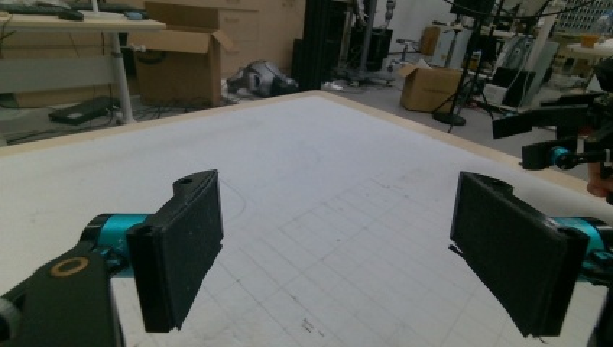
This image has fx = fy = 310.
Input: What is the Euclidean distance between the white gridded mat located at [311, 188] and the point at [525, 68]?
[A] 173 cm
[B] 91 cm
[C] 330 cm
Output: [C] 330 cm
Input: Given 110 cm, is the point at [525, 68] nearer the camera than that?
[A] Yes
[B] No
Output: [B] No
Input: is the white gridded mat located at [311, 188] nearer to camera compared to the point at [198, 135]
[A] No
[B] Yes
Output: [B] Yes
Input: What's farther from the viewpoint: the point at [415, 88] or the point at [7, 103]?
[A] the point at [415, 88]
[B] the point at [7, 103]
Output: [A] the point at [415, 88]
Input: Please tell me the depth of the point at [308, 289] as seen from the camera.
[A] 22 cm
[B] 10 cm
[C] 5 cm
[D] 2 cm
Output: [A] 22 cm
